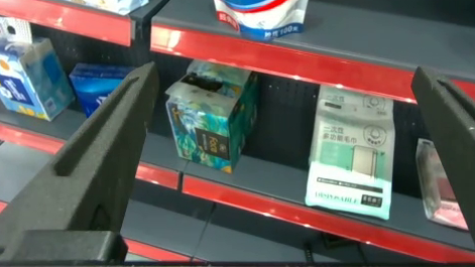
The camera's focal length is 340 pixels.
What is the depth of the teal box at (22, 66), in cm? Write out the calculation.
Physical size ≈ 19.8 cm
Endpoints: (5, 38), (54, 116)
Size in pixels = √((54 - 5)² + (116 - 38)²) = 92 px
Distance = focal length × physical size / size in pixels = 340 × 19.8 / 92 = 73.2 cm
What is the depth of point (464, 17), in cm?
52.1
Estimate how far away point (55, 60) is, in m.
0.776
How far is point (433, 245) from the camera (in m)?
0.653
